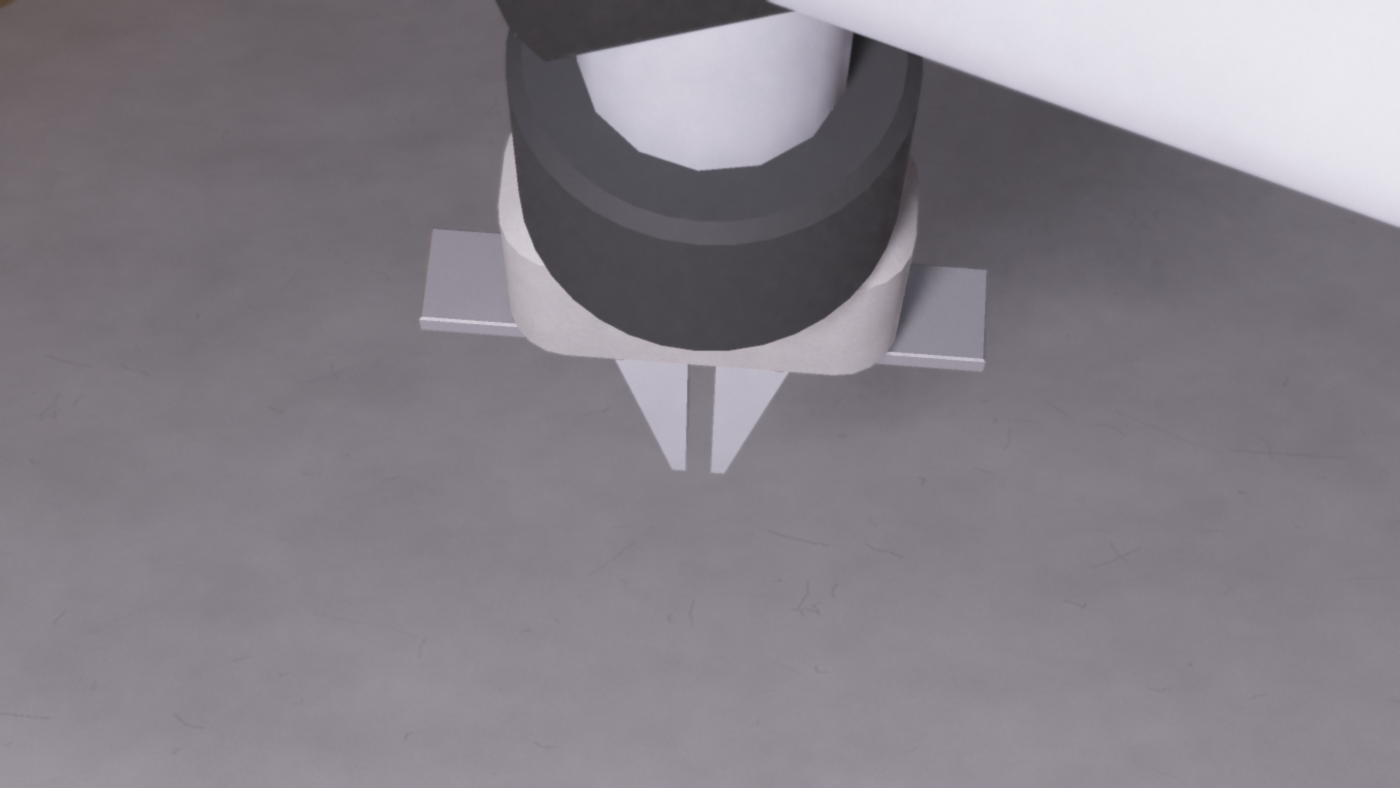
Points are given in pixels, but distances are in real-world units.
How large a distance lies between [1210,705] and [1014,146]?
1.371 ft

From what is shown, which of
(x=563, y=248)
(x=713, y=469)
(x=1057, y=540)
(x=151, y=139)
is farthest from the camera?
(x=151, y=139)

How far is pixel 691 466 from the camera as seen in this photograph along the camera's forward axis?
90.4 centimetres

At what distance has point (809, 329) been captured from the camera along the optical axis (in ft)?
1.714

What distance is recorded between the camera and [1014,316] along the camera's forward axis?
994mm

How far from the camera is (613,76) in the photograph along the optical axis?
437 millimetres

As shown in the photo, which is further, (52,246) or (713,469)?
(52,246)

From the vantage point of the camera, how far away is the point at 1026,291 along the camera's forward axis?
3.321 ft

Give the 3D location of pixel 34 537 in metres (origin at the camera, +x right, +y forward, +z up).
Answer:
(-0.225, 0.879, -0.049)

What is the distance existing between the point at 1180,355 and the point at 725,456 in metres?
0.378

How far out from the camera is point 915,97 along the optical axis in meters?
0.460

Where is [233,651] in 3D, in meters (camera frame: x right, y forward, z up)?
(-0.146, 0.814, -0.081)

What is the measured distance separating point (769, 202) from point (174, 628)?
432 mm

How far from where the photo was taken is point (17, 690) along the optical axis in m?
0.800

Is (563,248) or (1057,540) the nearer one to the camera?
(563,248)

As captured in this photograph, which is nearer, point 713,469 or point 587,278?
point 587,278

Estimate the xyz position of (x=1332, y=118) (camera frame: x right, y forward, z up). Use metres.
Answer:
(0.065, 0.266, 0.028)

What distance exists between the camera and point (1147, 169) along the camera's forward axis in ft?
3.639

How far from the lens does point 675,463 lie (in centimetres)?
63.4

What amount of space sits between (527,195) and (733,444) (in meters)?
0.152

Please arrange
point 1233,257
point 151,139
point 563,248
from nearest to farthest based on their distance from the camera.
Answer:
point 563,248, point 1233,257, point 151,139

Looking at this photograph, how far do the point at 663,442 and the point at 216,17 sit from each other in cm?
76.2

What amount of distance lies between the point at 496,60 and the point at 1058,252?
335 mm
